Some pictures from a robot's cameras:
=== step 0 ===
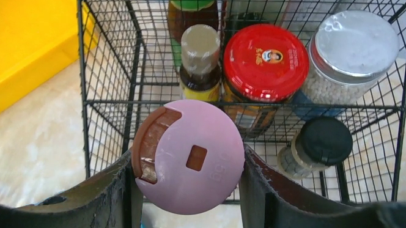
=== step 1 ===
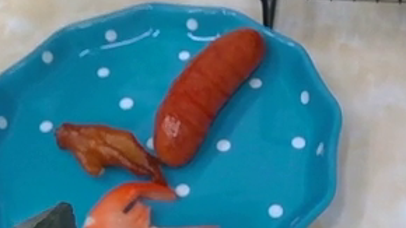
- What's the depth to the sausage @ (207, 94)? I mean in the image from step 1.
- 317 millimeters
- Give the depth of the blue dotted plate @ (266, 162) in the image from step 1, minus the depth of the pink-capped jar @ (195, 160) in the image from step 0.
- 212 millimeters
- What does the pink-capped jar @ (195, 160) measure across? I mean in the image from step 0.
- 46 millimeters
